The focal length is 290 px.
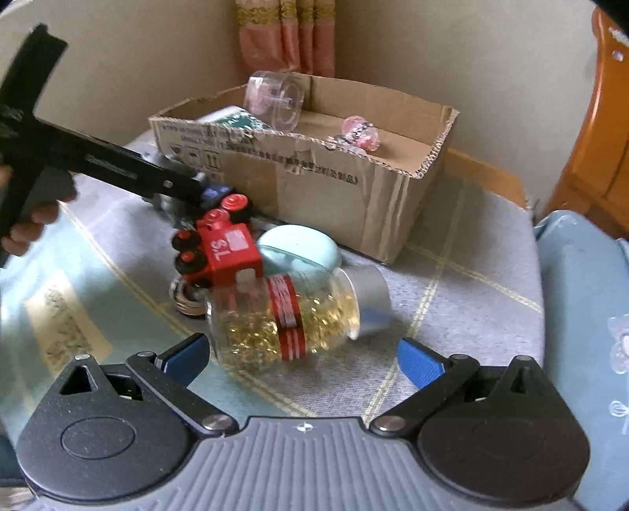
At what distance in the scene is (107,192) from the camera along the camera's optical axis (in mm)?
278

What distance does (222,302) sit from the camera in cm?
12.4

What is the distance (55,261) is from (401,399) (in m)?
0.31

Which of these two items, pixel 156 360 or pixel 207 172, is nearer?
pixel 156 360

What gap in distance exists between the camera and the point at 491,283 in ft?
0.66

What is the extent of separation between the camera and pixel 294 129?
348mm

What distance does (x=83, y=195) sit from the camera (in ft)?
0.90

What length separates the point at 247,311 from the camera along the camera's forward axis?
0.12m

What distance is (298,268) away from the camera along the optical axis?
188 mm

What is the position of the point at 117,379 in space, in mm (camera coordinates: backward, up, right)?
(-74, -35, -60)

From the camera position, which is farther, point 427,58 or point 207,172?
point 427,58

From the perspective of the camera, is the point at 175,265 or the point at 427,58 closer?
the point at 175,265

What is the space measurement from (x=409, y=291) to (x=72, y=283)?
0.899 ft

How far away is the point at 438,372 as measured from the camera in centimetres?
9.2

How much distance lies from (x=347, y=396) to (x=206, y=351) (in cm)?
8.0

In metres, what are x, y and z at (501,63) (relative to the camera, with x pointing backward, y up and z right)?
(-0.505, 0.559, 0.535)

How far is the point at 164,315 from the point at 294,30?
2.237ft

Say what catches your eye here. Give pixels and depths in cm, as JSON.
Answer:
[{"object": "red toy train", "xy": [224, 251], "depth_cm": 16.1}, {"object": "round teal case", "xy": [298, 247], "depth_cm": 19.2}]
